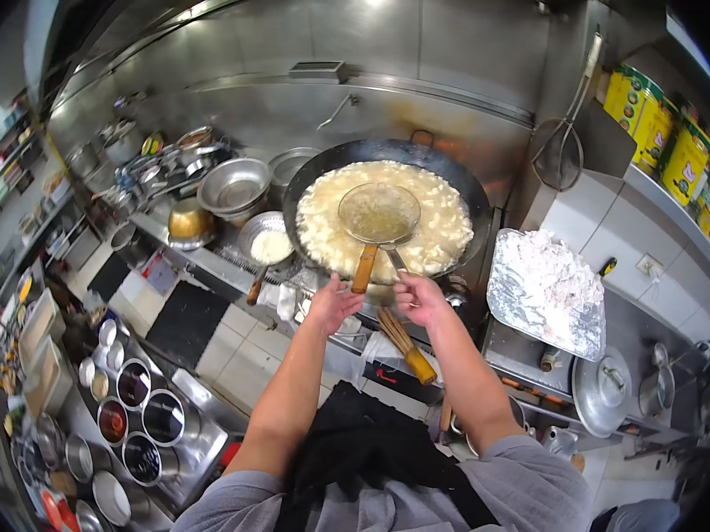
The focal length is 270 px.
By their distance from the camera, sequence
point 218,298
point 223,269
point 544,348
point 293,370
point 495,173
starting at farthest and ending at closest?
point 218,298
point 223,269
point 495,173
point 544,348
point 293,370

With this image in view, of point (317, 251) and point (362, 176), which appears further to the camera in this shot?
point (362, 176)

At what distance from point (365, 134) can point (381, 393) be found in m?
1.427

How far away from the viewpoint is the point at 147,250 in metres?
1.620

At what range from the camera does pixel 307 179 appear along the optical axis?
969 mm

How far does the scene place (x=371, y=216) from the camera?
87.8 centimetres

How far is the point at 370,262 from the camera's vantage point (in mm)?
688

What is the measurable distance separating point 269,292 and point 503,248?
799 millimetres

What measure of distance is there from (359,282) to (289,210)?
397 mm

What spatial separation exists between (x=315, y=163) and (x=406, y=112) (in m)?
0.516

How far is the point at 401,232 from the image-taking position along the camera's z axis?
84.7 cm

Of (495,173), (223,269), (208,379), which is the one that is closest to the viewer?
(495,173)

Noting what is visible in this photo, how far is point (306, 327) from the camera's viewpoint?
0.480m

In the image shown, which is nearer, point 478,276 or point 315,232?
point 315,232

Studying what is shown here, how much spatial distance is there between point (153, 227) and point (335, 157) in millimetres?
1126

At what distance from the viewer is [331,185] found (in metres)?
0.971

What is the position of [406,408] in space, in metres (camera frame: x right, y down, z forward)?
(0.295, 0.797, 1.367)

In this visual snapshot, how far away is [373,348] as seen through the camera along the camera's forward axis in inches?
31.61

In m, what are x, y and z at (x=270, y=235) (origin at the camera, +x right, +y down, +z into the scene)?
(-0.343, -0.125, 1.075)

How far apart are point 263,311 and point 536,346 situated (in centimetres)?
114.5

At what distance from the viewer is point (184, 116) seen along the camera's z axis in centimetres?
186.5

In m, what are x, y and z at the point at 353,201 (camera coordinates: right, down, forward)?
(-0.006, -0.221, 0.918)
